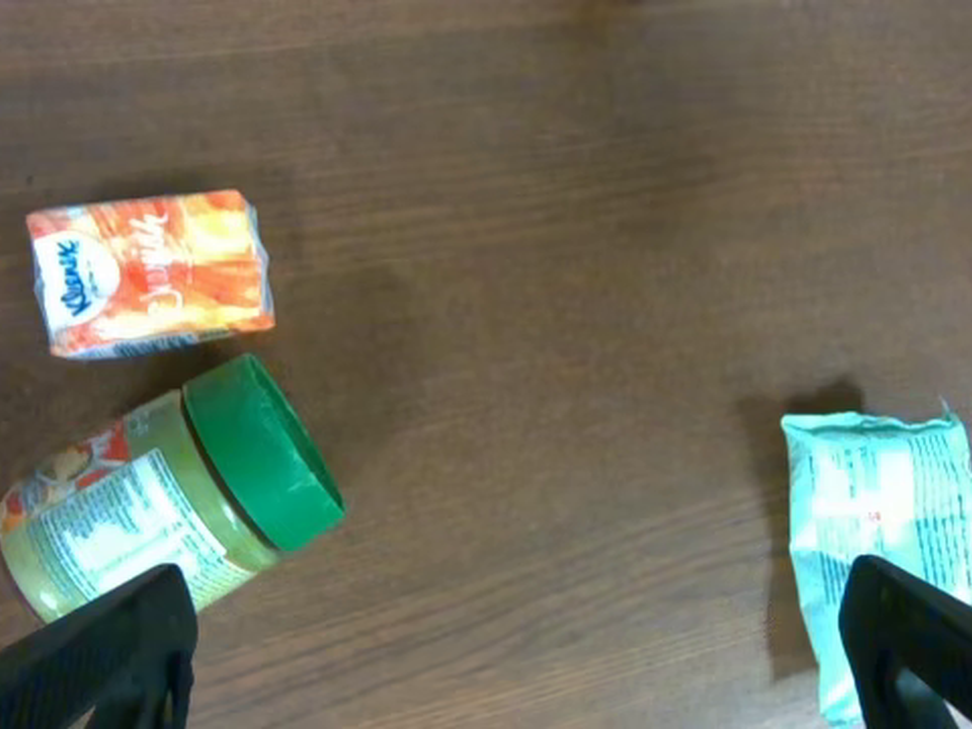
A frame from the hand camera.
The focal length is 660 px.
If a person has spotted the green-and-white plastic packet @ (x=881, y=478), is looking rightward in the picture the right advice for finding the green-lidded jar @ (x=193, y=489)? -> no
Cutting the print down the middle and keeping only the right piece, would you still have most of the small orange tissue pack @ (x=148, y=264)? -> no
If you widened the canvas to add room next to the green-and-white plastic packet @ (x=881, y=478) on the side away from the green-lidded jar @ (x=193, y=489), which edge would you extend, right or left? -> right
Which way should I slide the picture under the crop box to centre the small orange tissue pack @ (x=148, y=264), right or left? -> right
